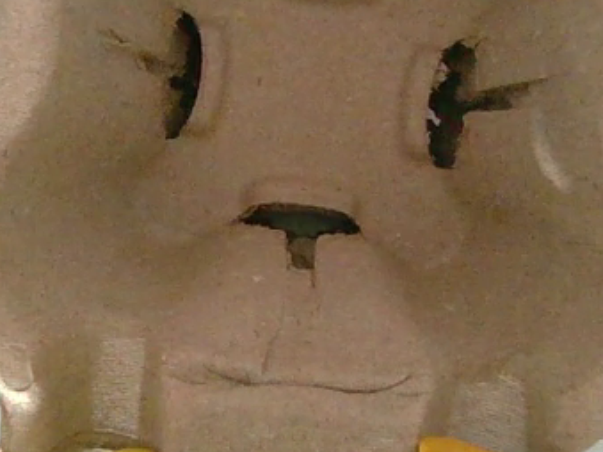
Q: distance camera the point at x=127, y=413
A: 8.8 centimetres.
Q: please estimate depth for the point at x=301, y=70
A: 12.6 centimetres.
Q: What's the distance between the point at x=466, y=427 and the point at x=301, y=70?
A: 6.8 centimetres.
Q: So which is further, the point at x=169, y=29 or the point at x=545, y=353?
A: The point at x=169, y=29.
